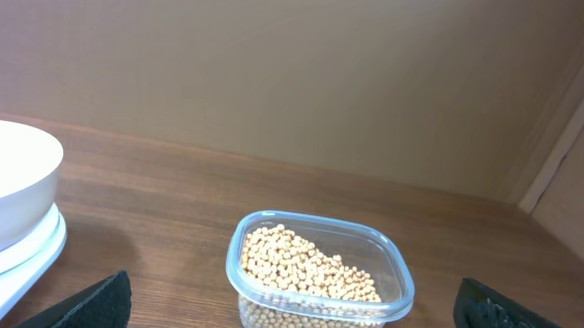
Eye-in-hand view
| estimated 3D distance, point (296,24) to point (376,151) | 269 millimeters |
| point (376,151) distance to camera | 635 millimeters |
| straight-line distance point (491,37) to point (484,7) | 50 millimeters |
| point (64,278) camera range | 304 millimeters |
